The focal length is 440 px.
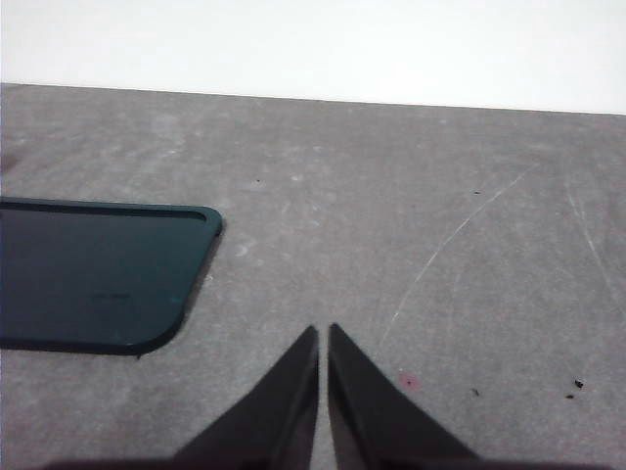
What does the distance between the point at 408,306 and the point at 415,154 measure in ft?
0.880

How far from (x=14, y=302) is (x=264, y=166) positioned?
0.865ft

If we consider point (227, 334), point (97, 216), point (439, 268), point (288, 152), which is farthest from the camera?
point (288, 152)

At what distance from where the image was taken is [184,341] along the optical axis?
0.271 m

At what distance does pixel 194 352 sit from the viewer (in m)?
0.264

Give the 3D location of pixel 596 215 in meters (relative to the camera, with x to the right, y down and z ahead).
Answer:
(0.258, -0.017, 0.416)

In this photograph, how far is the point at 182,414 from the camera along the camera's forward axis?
23.0 cm

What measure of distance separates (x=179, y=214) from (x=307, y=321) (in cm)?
16.7

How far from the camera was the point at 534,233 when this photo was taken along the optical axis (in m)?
0.387

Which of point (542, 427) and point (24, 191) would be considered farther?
point (24, 191)

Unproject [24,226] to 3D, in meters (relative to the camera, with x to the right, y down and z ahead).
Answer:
(-0.243, -0.006, 0.364)

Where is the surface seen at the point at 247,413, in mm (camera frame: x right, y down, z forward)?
(-13, 32, 78)

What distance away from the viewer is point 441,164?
0.504 metres

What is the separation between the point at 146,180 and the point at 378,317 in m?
0.283

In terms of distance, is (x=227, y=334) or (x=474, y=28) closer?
(x=227, y=334)

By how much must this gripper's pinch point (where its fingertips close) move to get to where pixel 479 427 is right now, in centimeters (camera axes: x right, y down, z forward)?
(8.1, 7.1, 10.6)

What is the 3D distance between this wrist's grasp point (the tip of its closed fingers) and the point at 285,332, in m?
0.162

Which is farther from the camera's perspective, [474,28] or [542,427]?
[474,28]

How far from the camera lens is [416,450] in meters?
0.067

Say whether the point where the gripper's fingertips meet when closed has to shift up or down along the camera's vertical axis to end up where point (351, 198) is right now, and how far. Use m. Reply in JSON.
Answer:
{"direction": "up", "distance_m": 0.064}

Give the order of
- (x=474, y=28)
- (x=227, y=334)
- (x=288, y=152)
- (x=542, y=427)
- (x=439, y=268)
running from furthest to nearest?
(x=474, y=28) → (x=288, y=152) → (x=439, y=268) → (x=227, y=334) → (x=542, y=427)

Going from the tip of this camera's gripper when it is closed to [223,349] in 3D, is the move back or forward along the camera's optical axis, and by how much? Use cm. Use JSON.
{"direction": "forward", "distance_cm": 14.4}

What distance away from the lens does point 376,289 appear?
0.318 m

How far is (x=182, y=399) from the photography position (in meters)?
0.237

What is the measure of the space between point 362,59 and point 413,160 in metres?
0.220

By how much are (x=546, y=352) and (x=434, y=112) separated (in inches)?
18.08

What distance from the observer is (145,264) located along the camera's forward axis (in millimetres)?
327
